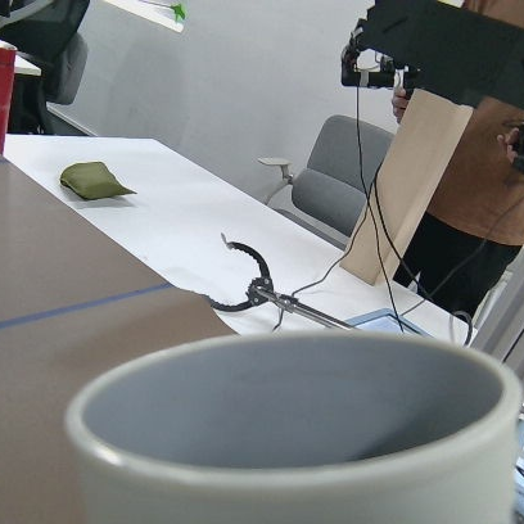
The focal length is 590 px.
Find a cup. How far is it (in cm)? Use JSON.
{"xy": [319, 474], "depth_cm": 8.5}
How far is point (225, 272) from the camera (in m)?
1.10
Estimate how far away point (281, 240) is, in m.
1.33
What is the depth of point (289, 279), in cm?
116.6
